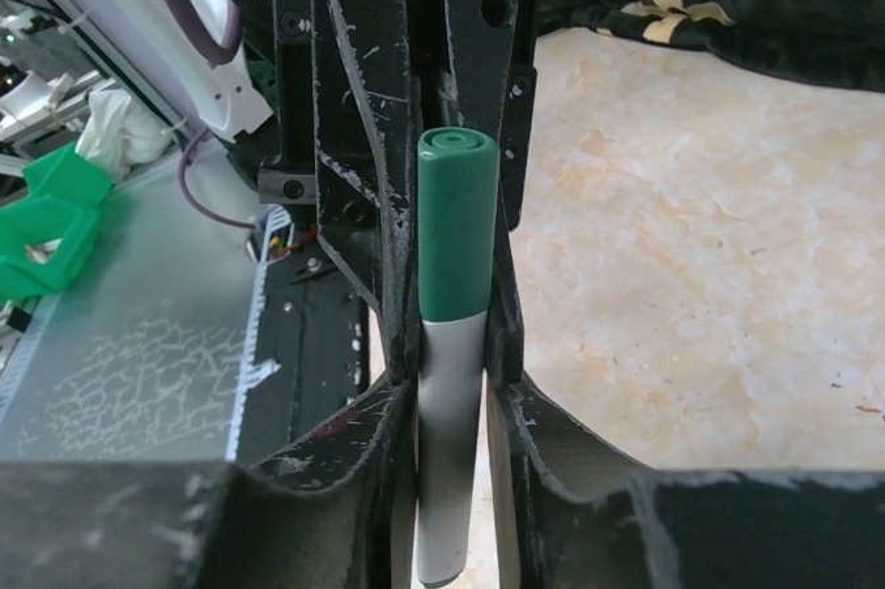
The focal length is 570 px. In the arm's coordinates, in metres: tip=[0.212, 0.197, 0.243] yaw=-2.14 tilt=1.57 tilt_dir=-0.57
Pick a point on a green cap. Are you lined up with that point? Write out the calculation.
Green cap: at (458, 152)
Going straight down, the gripper lands at: (457, 357)
Error right in the image ≈ 0.027 m
Error up in the image ≈ -0.009 m, ignoring height (the point only appears above the landing spot because of the viewpoint)
Image right, in the arm's axes = (cos(yaw), sin(yaw)) = (cos(-2.14), sin(-2.14)) = (-0.539, -0.842)
Image up, in the arm's axes = (-sin(yaw), cos(yaw)) = (0.842, -0.539)
Move = error right · image right + error up · image up = 0.027 · (-0.539, -0.842) + (-0.009) · (0.842, -0.539) = (-0.022, -0.018) m
Target = tip + move = (0.212, 0.197) + (-0.022, -0.018) = (0.190, 0.179) m
Length of the move = √((-0.022)² + (-0.018)²) = 0.028 m
Lined up (within 0.02 m)? 0.028 ≥ 0.02, so no
